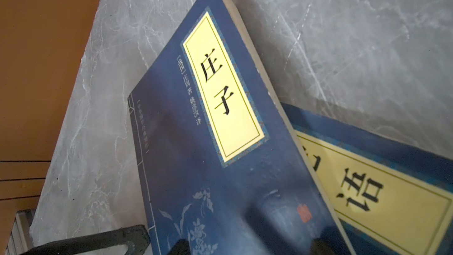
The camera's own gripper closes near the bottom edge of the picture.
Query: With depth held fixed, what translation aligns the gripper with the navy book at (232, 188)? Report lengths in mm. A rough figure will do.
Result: left by 8 millimetres and up by 5 millimetres
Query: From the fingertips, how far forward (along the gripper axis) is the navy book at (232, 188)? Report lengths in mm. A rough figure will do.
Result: 32 millimetres
